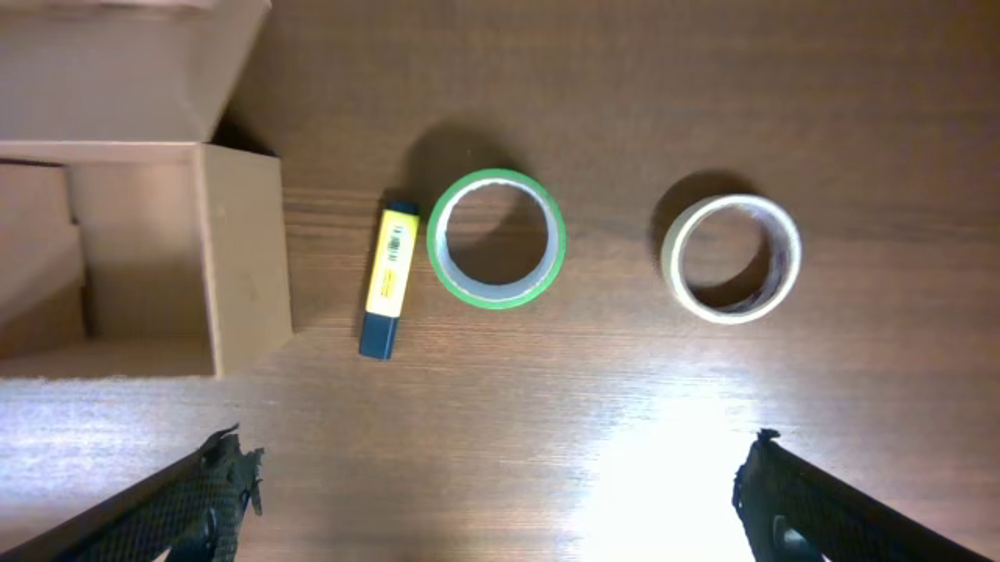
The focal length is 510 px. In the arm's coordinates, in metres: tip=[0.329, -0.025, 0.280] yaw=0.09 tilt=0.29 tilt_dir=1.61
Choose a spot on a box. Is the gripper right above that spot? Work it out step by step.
Box: at (175, 197)
Where the gripper would land: (492, 271)
Gap right in the picture ≈ -0.234 m
Gap up in the picture ≈ 0.054 m
Picture right, in the arm's axes = (cos(yaw), sin(yaw)) = (cos(0.09), sin(0.09)) = (0.996, 0.090)
Picture up, in the arm's axes = (-sin(yaw), cos(yaw)) = (-0.090, 0.996)
Move = gap right * picture right + gap up * picture up = -0.234 * (0.996, 0.090) + 0.054 * (-0.090, 0.996) = (-0.238, 0.033) m
Goal = tip + move = (0.329, -0.025) + (-0.238, 0.033) = (0.091, 0.008) m
Length of the move = sqrt((-0.238)^2 + 0.033^2) = 0.240 m
Lined up (within 0.02 m)? 0.240 >= 0.02, so no
